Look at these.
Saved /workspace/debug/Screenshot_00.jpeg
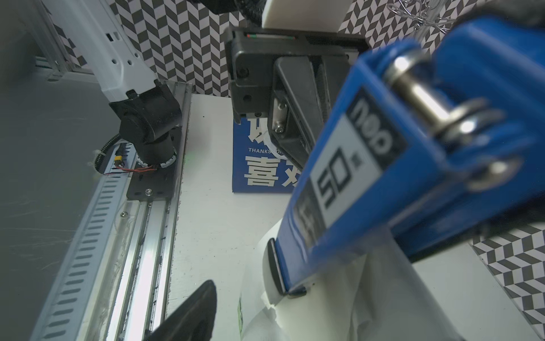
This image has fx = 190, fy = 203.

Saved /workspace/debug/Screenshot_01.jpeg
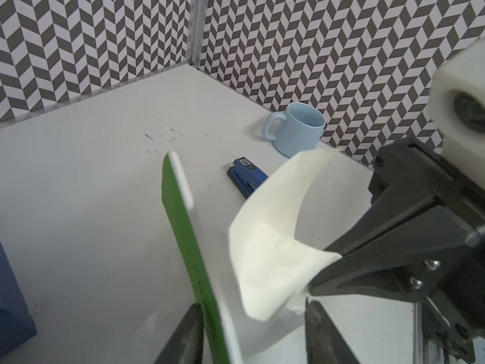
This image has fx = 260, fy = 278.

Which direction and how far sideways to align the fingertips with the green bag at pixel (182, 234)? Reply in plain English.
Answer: Approximately 24 millimeters left.
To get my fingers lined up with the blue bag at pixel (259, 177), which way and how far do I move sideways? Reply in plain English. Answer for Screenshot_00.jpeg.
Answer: Something like 55 millimeters left.
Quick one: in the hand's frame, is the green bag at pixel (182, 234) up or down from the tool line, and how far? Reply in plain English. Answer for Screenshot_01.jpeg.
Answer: Just 19 millimeters up.
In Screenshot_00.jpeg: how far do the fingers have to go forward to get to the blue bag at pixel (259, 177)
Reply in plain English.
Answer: The blue bag at pixel (259, 177): 291 millimeters.
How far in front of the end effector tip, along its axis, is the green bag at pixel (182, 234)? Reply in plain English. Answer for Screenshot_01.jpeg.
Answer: About 16 millimeters along the axis.
